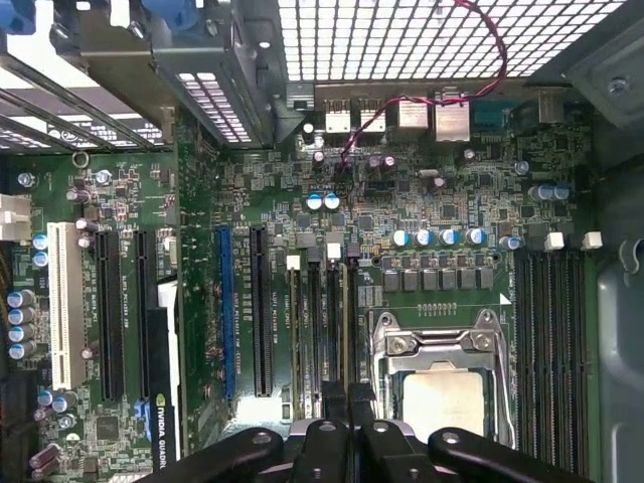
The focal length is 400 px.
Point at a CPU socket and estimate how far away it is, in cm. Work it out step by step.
Pixel: (442, 392)
Edges: (371, 380), (507, 378)
Apparent size = sqrt((507 - 371)^2 + (380 - 378)^2) = 136 px
True size: about 7.4 cm
Depth = focal length * true size / apparent size = 400 * 7.4 / 136 = 21.8 cm
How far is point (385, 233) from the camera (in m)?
0.218
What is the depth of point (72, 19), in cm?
10.7
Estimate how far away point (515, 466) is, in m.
0.094
